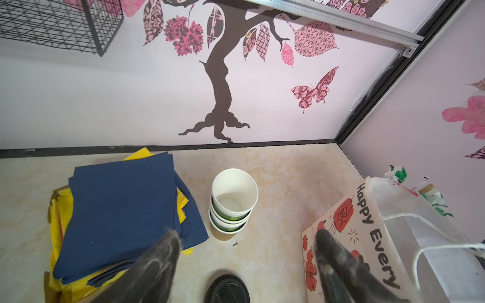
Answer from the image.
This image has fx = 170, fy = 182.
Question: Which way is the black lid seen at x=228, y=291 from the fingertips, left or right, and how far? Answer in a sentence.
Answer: The off-center distance of the black lid seen at x=228, y=291 from the gripper centerline is 3.1 cm to the left.

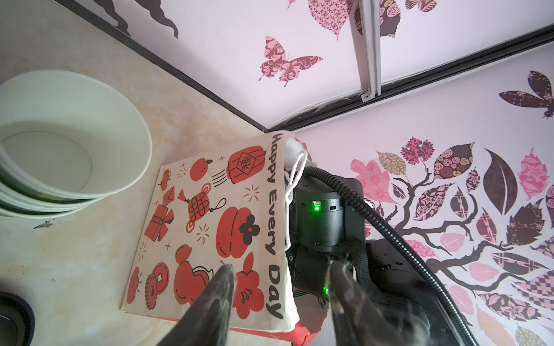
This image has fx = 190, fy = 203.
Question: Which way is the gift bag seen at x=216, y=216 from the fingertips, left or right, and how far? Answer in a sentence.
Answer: The off-center distance of the gift bag seen at x=216, y=216 from the gripper centerline is 7.3 cm to the left.

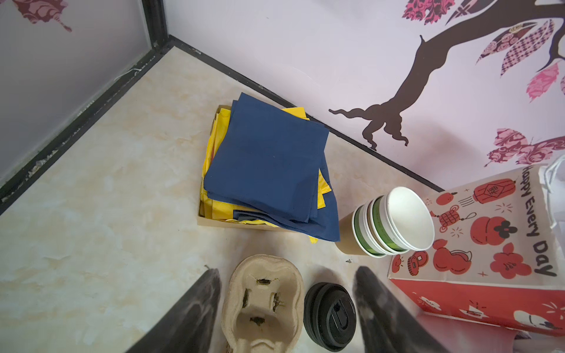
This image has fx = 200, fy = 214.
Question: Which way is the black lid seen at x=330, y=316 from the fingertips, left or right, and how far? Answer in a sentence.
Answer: The off-center distance of the black lid seen at x=330, y=316 from the gripper centerline is 7.3 cm to the right.

